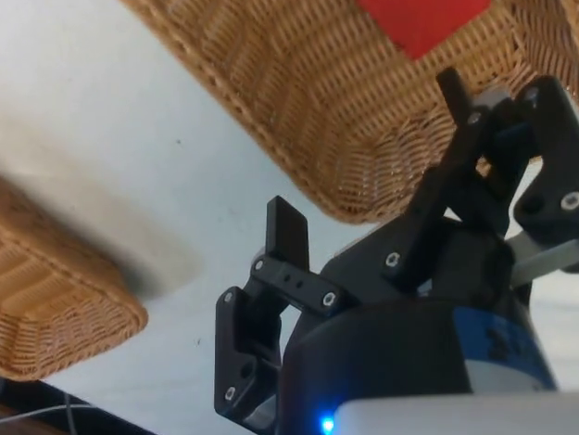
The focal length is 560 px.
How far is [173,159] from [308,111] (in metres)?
0.12

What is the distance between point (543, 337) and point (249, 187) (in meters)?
0.41

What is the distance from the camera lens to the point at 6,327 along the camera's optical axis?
58.1 centimetres

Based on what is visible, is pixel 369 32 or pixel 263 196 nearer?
pixel 369 32

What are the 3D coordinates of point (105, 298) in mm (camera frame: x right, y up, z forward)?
(-160, -70, 490)

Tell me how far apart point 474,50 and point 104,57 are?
0.801ft

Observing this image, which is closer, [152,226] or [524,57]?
[524,57]

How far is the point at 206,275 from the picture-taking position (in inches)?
22.34

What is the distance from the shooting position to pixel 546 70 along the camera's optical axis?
35.4cm

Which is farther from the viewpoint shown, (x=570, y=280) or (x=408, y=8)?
(x=570, y=280)

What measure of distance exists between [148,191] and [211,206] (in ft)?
0.18

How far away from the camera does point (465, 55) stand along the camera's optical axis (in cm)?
37.1

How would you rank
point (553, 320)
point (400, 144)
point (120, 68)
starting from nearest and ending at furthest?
point (120, 68)
point (400, 144)
point (553, 320)

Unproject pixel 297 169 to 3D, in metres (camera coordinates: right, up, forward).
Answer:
(0.006, 0.032, 0.374)

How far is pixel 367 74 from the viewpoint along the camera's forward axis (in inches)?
15.03

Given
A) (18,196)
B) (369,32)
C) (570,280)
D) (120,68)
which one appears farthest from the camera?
(570,280)

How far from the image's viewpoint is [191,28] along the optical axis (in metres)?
0.31

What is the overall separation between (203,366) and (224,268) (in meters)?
0.21

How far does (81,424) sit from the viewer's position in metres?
0.95

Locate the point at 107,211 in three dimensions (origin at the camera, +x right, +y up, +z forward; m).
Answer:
(-0.159, 0.005, 0.495)

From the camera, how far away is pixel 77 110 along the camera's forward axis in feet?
1.36

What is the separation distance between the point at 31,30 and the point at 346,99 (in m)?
0.21

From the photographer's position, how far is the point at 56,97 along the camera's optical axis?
406 millimetres
